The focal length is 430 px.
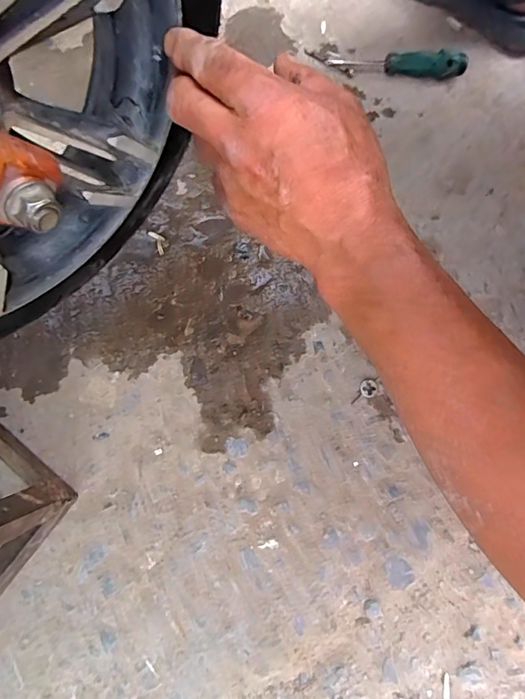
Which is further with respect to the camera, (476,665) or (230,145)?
(476,665)

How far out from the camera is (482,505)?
0.17 metres

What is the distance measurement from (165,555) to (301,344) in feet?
0.83

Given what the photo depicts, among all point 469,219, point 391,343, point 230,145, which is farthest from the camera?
point 469,219

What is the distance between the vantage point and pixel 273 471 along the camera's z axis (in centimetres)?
43.8

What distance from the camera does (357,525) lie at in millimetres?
426

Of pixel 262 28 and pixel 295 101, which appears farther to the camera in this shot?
pixel 262 28

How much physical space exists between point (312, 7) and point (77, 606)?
0.76 metres

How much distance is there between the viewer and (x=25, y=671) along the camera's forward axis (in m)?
0.40

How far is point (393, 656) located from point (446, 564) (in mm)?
99

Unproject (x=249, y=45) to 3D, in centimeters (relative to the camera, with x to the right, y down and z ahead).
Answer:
(-1.7, -38.5, 54.4)

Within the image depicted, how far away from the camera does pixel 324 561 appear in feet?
1.37

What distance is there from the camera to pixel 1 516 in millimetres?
327

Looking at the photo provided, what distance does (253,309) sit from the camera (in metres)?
0.47

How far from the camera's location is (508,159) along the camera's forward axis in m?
0.52

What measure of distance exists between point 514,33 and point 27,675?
2.893ft

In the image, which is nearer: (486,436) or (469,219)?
(486,436)

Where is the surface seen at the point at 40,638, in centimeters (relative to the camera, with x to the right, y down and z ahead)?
(-21.2, 27.5, 41.0)

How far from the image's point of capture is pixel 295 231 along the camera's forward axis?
0.774 feet

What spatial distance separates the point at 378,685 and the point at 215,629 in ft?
0.53

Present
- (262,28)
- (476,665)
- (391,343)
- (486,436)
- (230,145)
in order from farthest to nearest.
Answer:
(262,28), (476,665), (230,145), (391,343), (486,436)

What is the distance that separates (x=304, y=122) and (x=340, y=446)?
32.0 centimetres

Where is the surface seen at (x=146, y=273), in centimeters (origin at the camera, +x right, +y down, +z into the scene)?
(-13.0, -8.5, 48.1)
